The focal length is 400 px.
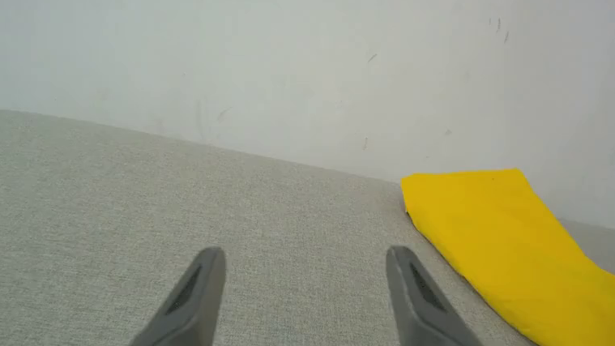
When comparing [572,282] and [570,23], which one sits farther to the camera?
[570,23]

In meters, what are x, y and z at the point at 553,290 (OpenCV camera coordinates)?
(0.180, 0.086, 0.280)

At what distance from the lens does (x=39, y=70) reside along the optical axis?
1.924 ft

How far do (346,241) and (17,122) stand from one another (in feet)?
1.270

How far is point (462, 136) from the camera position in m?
0.635

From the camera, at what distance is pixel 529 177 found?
2.196 feet

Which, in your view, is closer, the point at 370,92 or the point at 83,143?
the point at 83,143

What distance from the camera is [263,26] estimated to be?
561mm

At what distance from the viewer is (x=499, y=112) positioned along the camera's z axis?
0.618 meters

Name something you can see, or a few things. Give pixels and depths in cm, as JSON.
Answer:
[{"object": "white wall", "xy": [290, 40], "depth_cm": 57.0}]

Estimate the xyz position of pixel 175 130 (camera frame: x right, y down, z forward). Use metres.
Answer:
(-0.205, -0.065, 0.628)

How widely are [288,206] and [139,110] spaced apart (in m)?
0.366

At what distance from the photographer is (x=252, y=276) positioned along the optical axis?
0.874 ft

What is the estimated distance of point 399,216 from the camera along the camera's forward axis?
15.39 inches

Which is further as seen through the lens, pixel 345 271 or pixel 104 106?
pixel 104 106

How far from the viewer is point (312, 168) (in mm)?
465

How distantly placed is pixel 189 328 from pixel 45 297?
0.201 meters

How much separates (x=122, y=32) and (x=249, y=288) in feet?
1.515
